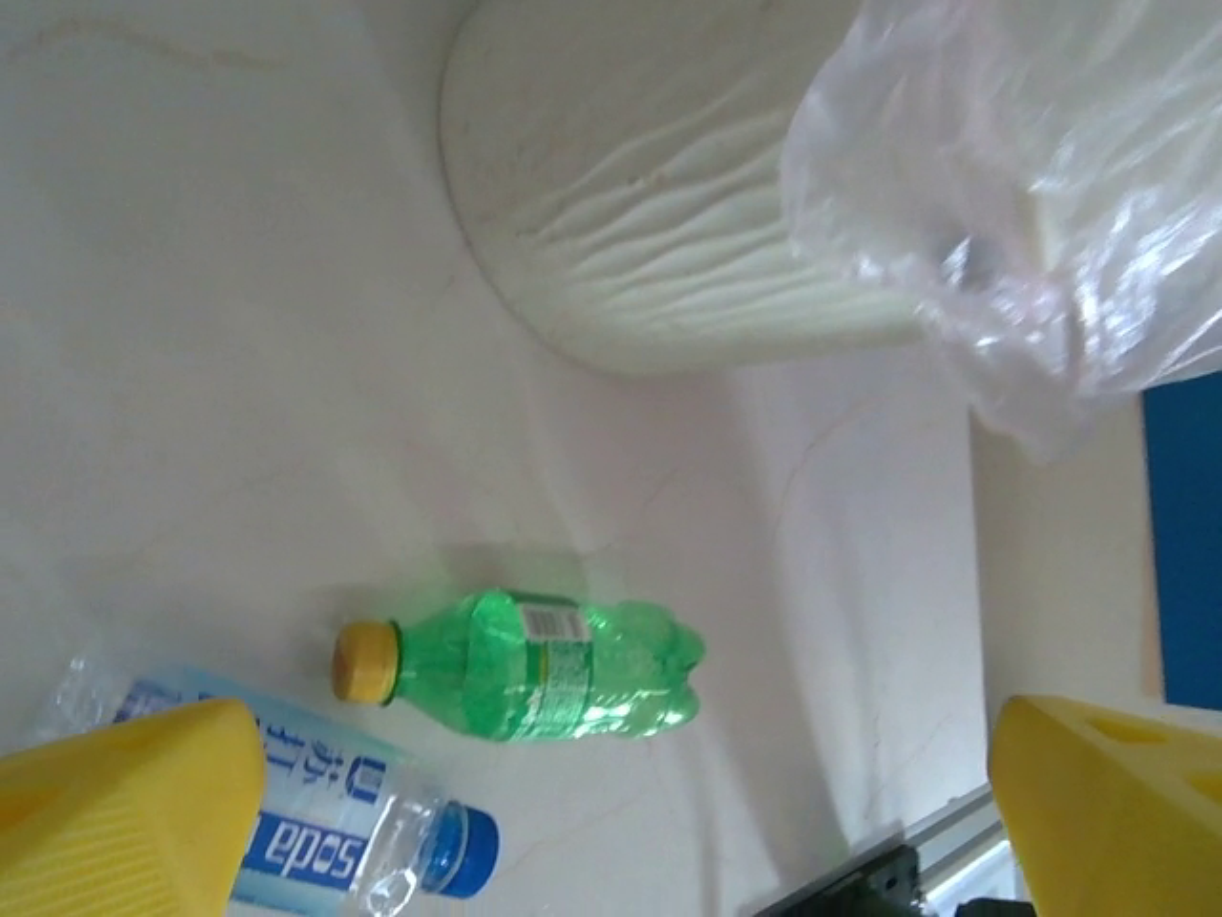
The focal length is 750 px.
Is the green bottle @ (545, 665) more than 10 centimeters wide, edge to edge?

no

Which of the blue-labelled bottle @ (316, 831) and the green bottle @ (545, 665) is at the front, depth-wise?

the blue-labelled bottle

